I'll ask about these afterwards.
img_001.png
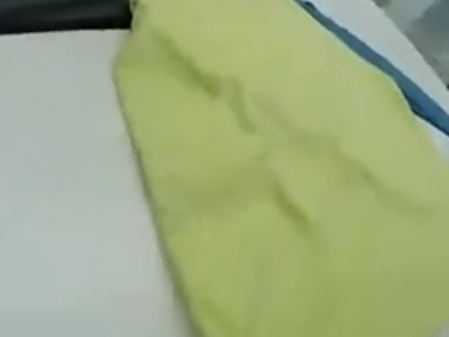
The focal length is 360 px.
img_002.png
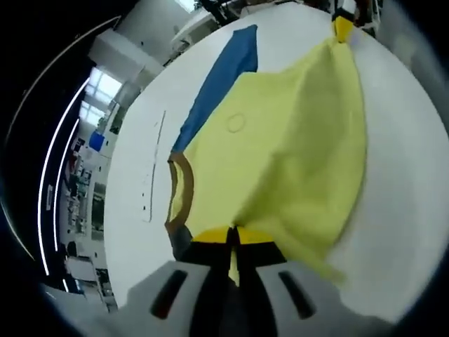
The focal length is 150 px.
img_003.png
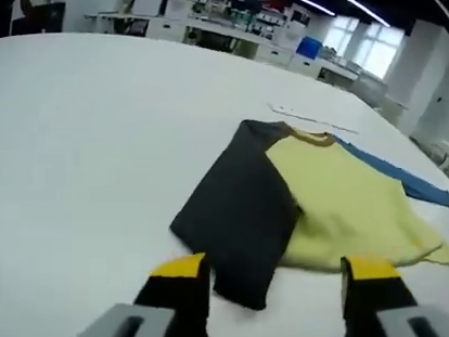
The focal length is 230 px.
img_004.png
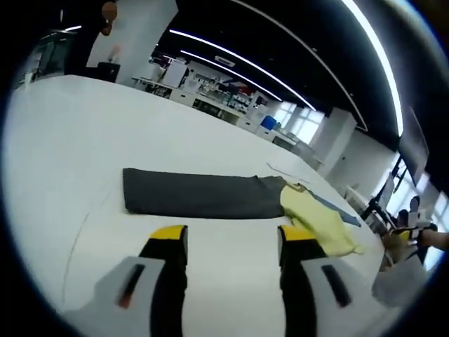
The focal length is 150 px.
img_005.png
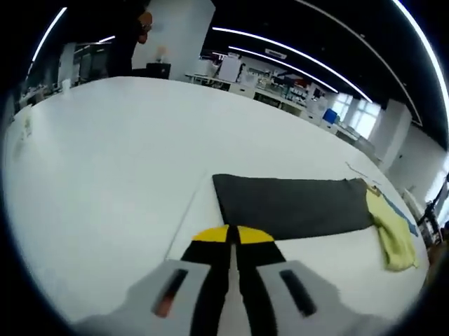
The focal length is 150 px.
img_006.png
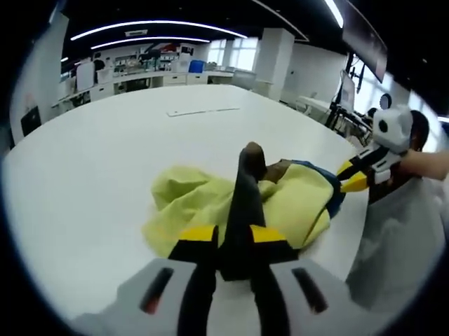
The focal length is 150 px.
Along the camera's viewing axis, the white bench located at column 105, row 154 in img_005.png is 6.2 in out.
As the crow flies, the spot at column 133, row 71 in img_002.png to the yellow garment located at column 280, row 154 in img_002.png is 182.0 in.
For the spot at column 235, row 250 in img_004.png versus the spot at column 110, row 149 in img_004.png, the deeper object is the spot at column 110, row 149 in img_004.png.
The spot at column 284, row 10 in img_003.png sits 213.4 in from the camera.
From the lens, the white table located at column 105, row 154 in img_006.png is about 9.5 in away.
